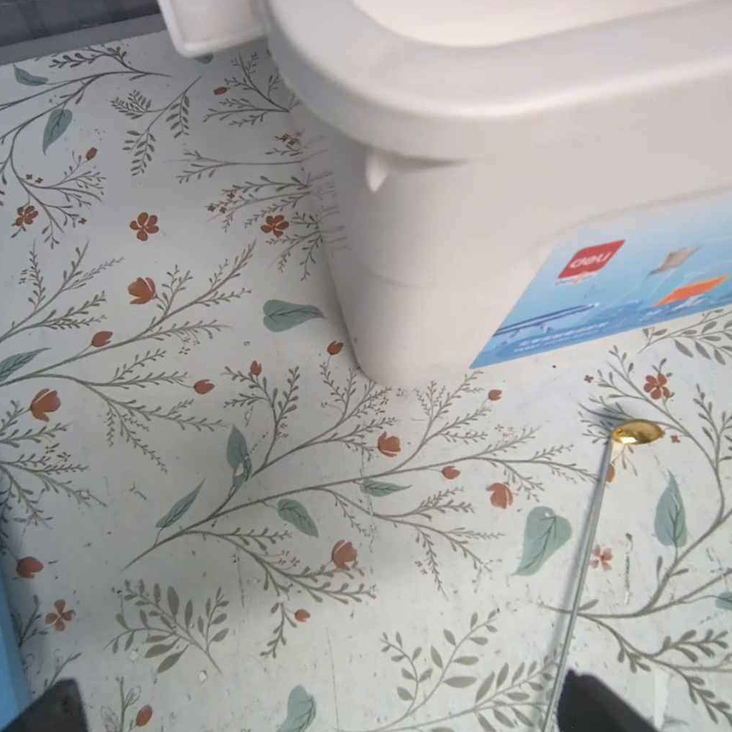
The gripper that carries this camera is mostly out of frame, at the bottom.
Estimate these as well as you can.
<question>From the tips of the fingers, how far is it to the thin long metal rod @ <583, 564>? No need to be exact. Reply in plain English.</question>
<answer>Straight-line range from the fingertips to the thin long metal rod @ <583, 564>: 167 millimeters.</answer>
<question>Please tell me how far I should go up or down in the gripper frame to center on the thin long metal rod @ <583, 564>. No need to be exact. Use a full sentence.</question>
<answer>The TCP, moving up or down in gripper coordinates to center on the thin long metal rod @ <583, 564>, needs to go 59 millimeters down.</answer>
